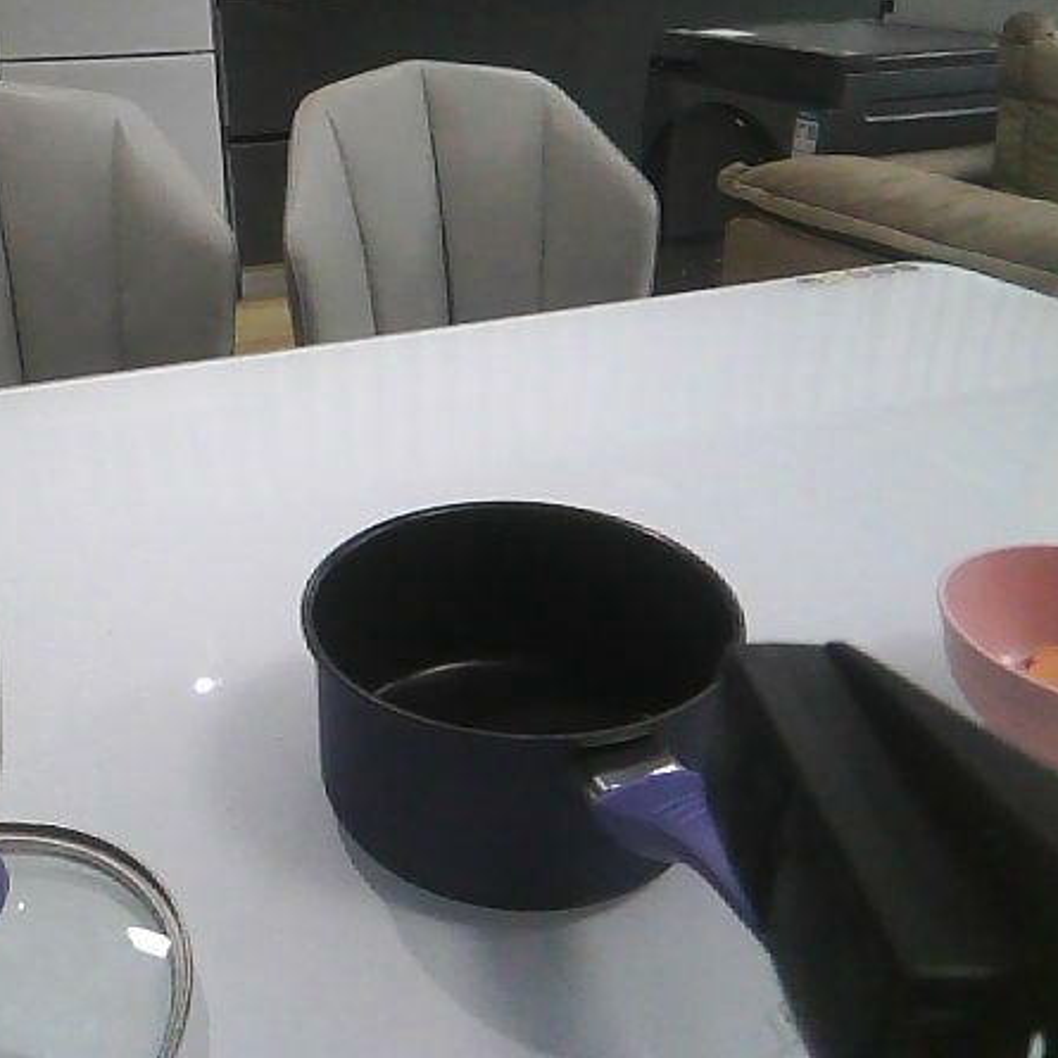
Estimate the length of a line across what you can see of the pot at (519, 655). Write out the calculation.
Physical size ≈ 17.3 cm
Opposite edges: (525, 502), (525, 909)
Apparent size = 909 - 502 = 407 px
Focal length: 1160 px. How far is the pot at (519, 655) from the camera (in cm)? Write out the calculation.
Distance = focal length × physical size / apparent size = 1160 × 17.3 / 407 = 49.3 cm
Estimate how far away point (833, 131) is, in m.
1.960
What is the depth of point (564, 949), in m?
0.407
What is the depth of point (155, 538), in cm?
68.7
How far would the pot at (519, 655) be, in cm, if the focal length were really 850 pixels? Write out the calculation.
Distance = focal length × physical size / apparent size = 850 × 17.3 / 407 = 36.1 cm
